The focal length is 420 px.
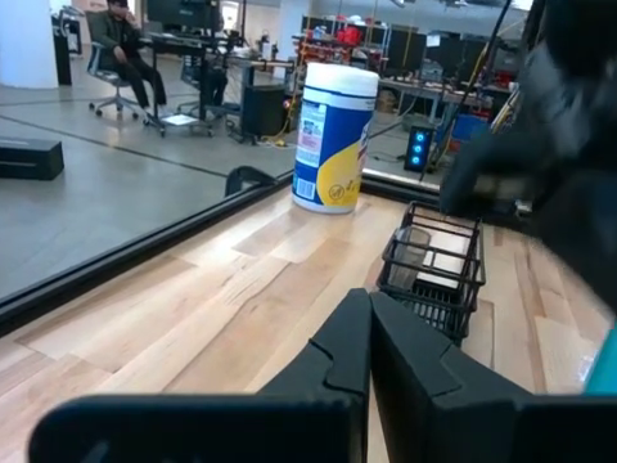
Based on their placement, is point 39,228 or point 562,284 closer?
point 562,284

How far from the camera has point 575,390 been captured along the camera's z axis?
0.363m

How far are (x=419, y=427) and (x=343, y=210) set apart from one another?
0.614 metres

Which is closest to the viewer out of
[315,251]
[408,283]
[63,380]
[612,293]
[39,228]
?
[612,293]

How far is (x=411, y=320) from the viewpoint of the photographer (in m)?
0.084

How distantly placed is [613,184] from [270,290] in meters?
0.314

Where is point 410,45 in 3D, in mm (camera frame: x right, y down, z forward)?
(1080, -1959, 4340)

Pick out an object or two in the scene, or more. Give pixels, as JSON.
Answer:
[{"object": "toothbrushing station", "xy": [437, 269]}]

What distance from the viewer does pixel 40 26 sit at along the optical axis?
441.4 cm

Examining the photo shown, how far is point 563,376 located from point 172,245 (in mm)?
432

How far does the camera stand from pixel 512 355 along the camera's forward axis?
0.395 m

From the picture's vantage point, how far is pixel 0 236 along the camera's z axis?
2117 millimetres

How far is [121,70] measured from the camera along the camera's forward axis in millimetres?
3948

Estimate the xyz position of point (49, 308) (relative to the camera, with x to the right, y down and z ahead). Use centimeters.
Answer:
(-21.6, 6.4, 35.5)

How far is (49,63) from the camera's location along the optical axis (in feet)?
14.929

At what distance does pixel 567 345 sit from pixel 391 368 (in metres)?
0.439

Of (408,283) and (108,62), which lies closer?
(408,283)

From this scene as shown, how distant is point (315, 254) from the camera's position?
0.512 meters
